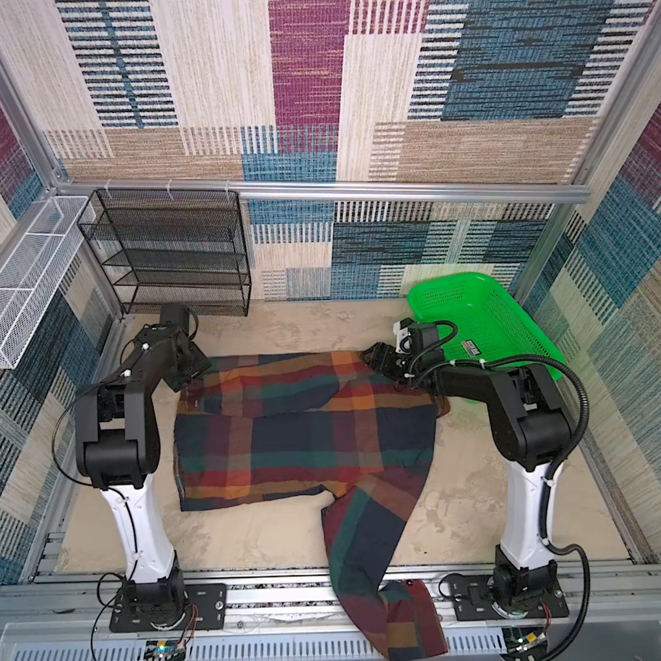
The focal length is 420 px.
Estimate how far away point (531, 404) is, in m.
0.632
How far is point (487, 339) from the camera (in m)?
1.133
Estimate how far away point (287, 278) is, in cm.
121.3
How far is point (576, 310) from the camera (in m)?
1.022
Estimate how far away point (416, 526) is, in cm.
84.2
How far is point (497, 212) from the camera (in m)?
1.063
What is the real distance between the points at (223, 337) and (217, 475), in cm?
40.7
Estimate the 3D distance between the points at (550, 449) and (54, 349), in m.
0.996
